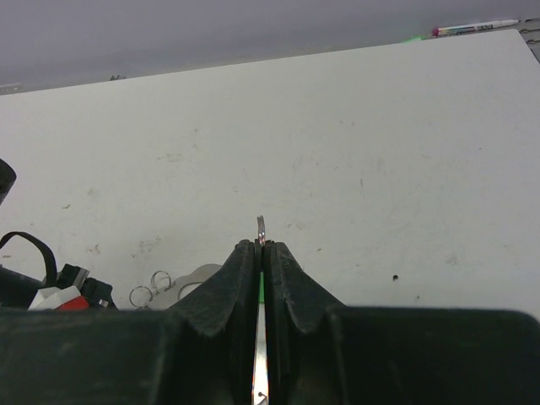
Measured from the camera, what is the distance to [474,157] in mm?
429

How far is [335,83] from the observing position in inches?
21.77

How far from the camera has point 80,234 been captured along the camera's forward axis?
46.1 centimetres

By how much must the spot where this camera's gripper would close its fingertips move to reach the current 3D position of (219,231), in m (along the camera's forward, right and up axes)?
(0.279, -0.055, -0.016)

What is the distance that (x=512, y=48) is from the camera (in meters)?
0.532

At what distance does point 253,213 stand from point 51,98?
49.0cm

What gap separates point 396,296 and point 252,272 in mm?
279

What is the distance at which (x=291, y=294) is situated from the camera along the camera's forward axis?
0.088m

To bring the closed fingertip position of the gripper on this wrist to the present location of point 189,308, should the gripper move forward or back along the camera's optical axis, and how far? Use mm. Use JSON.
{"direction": "back", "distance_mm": 71}

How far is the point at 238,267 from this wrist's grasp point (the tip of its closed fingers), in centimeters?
4.2

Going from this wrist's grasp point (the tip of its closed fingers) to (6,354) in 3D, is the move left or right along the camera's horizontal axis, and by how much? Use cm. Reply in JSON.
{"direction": "left", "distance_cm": 1.9}

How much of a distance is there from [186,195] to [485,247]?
343 millimetres

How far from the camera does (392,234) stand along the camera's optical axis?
389mm

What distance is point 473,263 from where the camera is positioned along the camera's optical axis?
1.167ft

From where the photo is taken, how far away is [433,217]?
0.393 metres

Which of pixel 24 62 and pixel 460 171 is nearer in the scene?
pixel 460 171

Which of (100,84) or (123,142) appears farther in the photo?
(100,84)

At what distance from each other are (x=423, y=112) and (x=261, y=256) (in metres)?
0.434

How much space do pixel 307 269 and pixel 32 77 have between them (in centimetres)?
69.7

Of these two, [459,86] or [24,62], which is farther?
[24,62]

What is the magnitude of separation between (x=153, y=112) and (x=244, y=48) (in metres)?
0.204

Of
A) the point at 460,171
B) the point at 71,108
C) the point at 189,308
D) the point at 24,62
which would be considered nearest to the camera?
the point at 189,308

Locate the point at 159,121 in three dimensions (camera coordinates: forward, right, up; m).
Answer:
(0.569, -0.173, 0.125)

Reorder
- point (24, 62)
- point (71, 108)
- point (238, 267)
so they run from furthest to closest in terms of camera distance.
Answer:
point (24, 62), point (71, 108), point (238, 267)

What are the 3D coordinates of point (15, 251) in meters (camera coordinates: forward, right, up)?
(0.464, -0.327, -0.062)

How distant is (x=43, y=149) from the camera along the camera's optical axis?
579 millimetres

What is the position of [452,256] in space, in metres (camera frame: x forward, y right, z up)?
(0.364, 0.182, -0.053)
